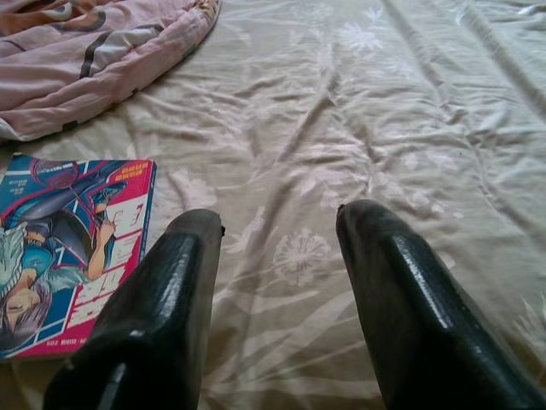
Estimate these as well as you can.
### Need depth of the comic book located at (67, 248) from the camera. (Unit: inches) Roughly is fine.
12 inches

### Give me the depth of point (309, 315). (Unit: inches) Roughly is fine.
12 inches

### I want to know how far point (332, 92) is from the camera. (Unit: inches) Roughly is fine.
19 inches

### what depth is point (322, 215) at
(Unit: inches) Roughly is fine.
14 inches

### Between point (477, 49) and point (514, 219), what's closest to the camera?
Point (514, 219)

